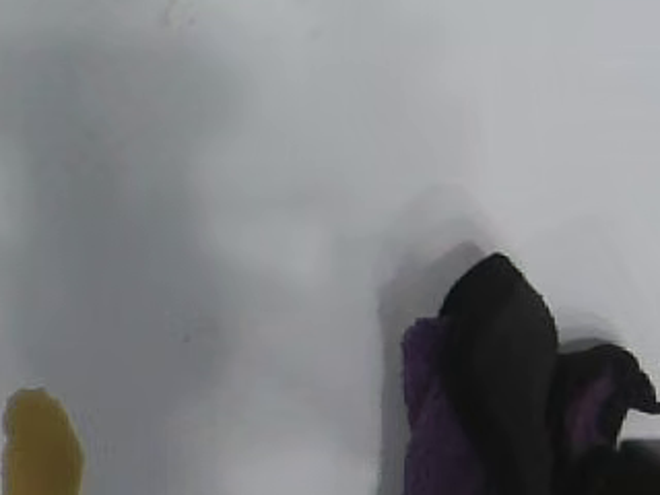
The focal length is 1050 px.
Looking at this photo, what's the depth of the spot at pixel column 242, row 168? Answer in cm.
30.8
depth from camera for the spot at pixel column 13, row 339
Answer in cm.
32.7
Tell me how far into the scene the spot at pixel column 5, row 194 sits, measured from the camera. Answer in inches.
13.0
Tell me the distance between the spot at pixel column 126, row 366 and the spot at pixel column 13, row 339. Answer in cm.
4.1
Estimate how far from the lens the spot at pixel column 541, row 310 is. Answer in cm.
25.7
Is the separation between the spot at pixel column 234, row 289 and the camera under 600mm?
Yes.
